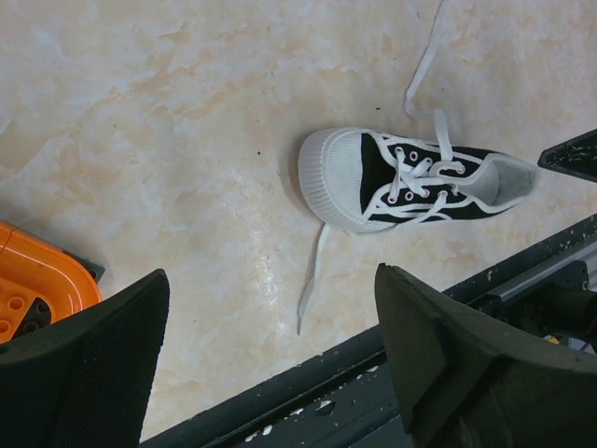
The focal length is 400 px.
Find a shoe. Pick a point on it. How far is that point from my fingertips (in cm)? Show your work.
Where the fingertips would meet: at (277, 276), depth ≈ 14.9 cm
Shoe: at (384, 181), depth ≈ 36.1 cm
Ahead = object depth − fingertip depth = 36.1 − 14.9 = 21.2 cm
Right of the fingertips ≈ 9.6 cm
Down from the fingertips ≈ -5.7 cm
Straight-line distance = √(ahead² + right² + down²) = √(21.2² + 9.6² + (-5.7)²) = 24.0 cm
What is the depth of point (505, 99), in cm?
49.7
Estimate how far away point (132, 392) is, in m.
0.106
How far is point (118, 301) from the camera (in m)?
0.105
